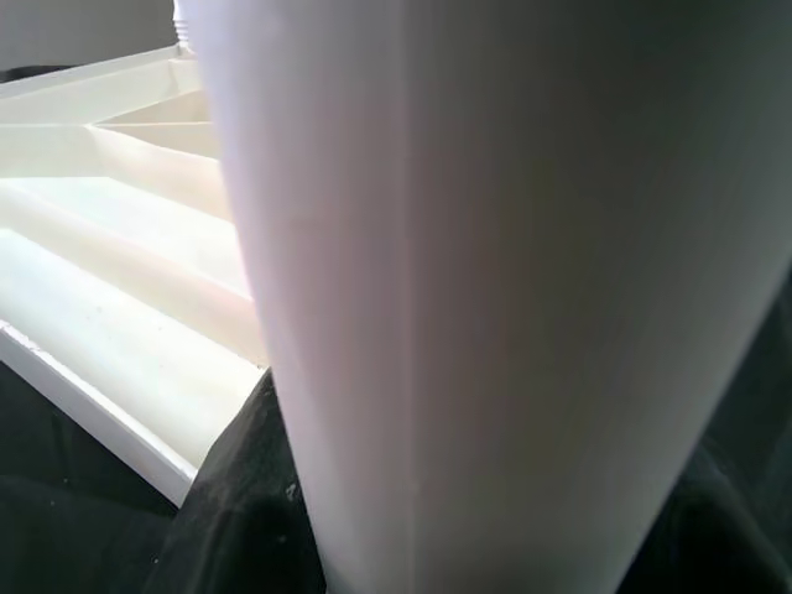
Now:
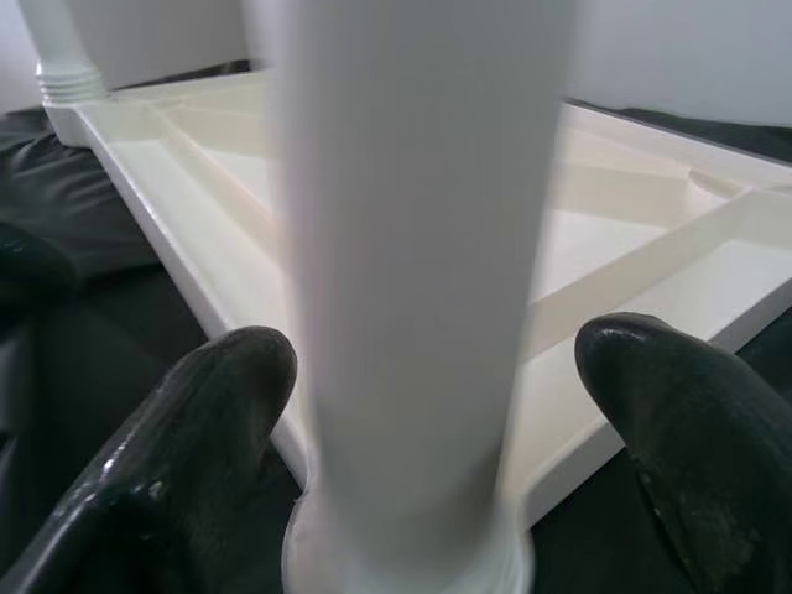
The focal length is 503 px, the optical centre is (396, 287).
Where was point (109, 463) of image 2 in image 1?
on the gripper
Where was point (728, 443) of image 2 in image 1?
on the gripper
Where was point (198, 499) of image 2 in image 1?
on the gripper
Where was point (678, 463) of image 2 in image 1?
on the gripper
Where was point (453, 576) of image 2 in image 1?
out of view
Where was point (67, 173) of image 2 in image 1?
out of view
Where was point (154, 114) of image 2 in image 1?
out of view
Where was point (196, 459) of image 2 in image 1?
on the gripper
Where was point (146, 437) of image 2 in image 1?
on the gripper
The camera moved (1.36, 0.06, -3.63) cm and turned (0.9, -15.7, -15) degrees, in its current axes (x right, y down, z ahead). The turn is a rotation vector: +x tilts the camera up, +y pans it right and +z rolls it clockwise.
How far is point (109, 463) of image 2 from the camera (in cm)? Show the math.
Same point in image 1: it moves with the camera, so can't triangulate
Estimated depth ≈ 5.9 cm
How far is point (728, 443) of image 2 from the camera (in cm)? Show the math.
Same point in image 1: it moves with the camera, so can't triangulate
Estimated depth ≈ 6.2 cm
